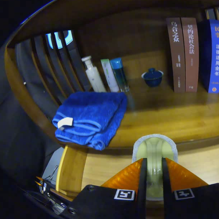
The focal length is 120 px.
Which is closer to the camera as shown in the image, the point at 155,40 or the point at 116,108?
the point at 116,108

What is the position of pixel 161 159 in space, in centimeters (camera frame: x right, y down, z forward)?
(5.7, 6.9, 11.7)

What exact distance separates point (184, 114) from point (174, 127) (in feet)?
0.159

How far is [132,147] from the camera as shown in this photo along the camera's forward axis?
232mm

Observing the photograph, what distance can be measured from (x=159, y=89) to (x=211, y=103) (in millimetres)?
177

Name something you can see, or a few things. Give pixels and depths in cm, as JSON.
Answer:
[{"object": "wooden countertop", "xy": [181, 116], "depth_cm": 23.8}, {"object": "small dark-blue lidded cup", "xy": [152, 77], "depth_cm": 34.6}, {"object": "pulled-out wooden drawer", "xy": [209, 163], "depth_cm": 19.6}, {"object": "blue bottle", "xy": [120, 74], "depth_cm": 37.5}, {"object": "white bottle", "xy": [93, 74], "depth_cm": 40.0}, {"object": "folded blue towel", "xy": [89, 116], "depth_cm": 27.0}]

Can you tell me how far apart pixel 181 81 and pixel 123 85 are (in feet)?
0.655

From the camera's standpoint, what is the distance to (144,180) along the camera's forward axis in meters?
0.081

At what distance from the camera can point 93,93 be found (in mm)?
344

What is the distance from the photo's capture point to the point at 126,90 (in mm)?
418

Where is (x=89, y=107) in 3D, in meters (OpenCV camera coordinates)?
(-0.054, -0.006, 0.301)

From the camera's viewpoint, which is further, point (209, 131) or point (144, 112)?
point (144, 112)

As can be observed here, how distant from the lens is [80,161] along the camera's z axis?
36.1cm

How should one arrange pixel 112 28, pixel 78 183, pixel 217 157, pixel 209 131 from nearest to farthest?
pixel 209 131 → pixel 217 157 → pixel 78 183 → pixel 112 28

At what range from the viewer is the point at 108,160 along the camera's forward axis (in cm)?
35.2

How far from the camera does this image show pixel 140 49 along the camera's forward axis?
0.388 meters

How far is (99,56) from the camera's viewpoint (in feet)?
1.514

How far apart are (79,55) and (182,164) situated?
578 millimetres
